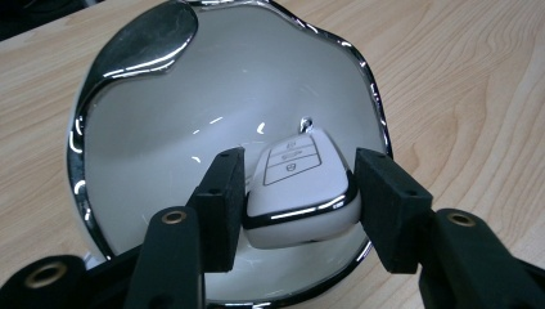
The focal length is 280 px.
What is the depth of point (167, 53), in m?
0.088
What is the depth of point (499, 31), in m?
0.271
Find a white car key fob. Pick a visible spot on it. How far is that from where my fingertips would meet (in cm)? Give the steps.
Where the fingertips would meet: pixel (296, 173), depth ≈ 11.4 cm
White car key fob: pixel (303, 205), depth ≈ 9.1 cm
Ahead = object depth - fingertip depth = 9.1 - 11.4 = -2.3 cm
Right of the fingertips ≈ 0.1 cm
Down from the fingertips ≈ 0.9 cm
Distance = √(ahead² + right² + down²) = √((-2.3)² + 0.1² + 0.9²) = 2.5 cm
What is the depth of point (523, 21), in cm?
27.8
